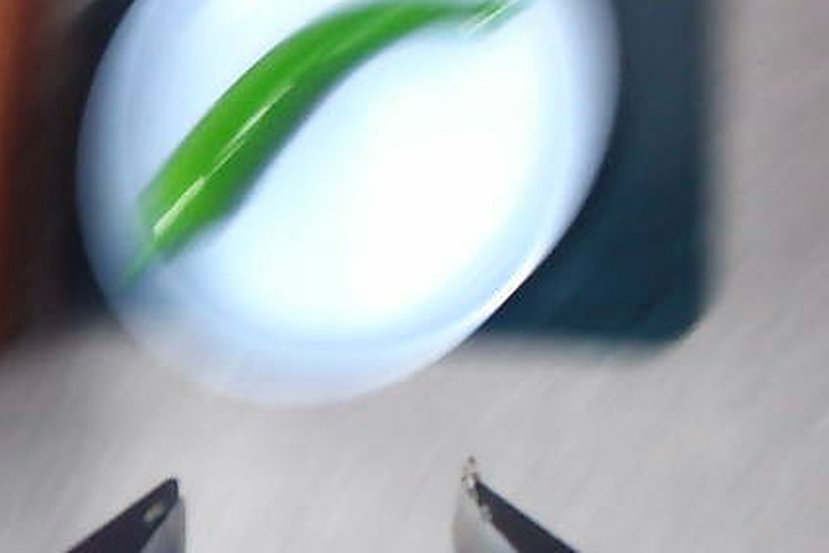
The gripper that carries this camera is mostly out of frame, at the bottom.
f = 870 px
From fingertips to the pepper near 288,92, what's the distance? 9.3 inches.
